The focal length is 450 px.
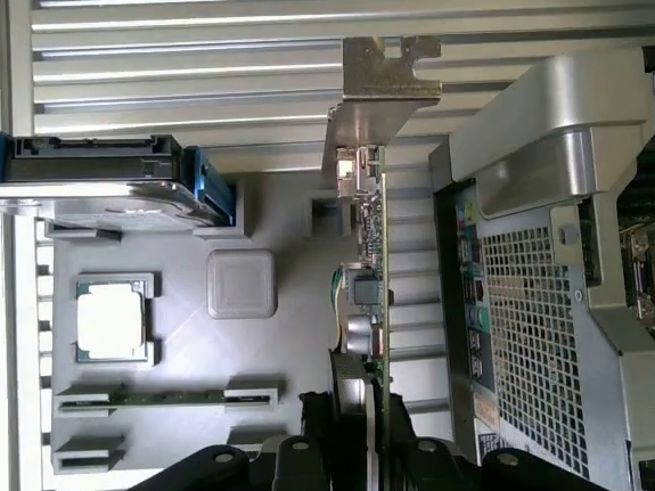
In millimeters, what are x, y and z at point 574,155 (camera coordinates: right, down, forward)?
(100, -36, 181)

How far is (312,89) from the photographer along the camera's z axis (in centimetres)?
34.2

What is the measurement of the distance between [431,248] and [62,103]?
0.985ft

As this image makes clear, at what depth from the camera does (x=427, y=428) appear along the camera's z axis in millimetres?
332

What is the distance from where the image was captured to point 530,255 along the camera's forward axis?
9.15 inches

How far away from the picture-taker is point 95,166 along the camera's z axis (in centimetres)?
17.5

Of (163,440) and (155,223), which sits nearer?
(155,223)

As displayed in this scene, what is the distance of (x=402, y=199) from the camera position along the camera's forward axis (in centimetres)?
34.0

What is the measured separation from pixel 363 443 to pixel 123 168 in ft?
0.45

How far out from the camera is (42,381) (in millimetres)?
317

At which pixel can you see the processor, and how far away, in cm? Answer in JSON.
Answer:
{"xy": [114, 318], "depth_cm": 30.2}

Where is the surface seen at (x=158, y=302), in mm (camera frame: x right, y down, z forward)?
(-121, 41, 318)

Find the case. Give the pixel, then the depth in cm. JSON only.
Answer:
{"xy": [534, 303], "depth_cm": 22.7}

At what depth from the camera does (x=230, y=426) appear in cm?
31.7

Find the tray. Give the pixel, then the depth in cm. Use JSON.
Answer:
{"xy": [284, 349], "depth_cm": 32.5}

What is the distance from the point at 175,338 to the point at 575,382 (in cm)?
24.8

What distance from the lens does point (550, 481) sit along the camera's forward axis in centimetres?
8.6

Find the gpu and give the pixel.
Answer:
[382, 258]

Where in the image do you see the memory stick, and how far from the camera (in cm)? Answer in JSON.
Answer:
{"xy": [171, 397], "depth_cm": 30.5}

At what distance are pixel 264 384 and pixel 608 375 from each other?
0.22m

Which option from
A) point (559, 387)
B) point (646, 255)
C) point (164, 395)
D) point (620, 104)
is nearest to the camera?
point (620, 104)

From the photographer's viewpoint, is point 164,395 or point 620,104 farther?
point 164,395

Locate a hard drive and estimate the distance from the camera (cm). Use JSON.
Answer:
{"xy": [90, 183], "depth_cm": 17.6}
